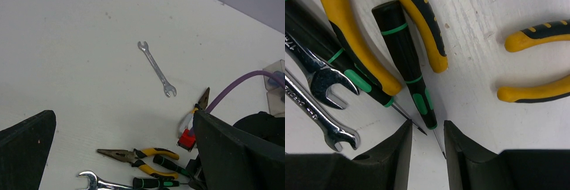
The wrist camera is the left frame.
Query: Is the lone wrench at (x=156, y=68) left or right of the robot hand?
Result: My answer: right.
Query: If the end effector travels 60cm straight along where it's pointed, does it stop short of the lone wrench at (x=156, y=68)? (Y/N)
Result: N.
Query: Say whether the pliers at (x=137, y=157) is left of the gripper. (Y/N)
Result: N.
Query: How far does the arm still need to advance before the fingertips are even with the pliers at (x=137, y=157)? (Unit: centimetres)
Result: Approx. 9cm.
